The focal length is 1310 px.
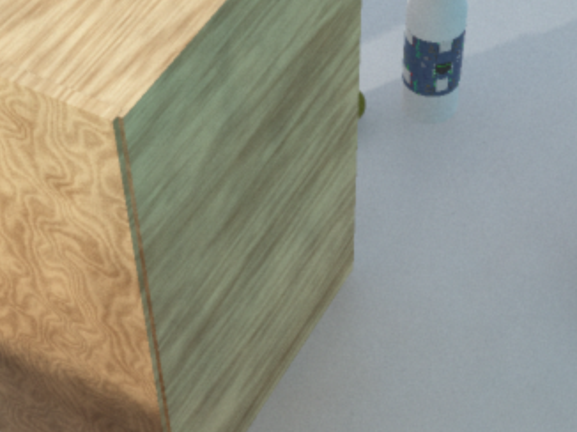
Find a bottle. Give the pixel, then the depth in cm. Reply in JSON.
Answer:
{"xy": [434, 30], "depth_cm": 129.4}

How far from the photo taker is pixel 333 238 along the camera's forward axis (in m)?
1.175

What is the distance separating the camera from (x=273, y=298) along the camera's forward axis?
1086mm

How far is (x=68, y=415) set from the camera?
1.049 metres

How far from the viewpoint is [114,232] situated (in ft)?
2.669

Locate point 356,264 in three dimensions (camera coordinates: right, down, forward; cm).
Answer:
(6.5, 4.7, 127.1)

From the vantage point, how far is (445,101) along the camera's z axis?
4.502 feet

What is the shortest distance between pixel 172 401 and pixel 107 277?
0.147 metres

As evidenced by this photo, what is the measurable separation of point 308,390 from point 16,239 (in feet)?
1.256

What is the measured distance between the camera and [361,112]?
1377 millimetres

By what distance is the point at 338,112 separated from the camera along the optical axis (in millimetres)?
1063

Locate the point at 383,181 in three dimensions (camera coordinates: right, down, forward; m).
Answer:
(0.096, -0.035, 1.341)

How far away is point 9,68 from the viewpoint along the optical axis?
0.760 metres
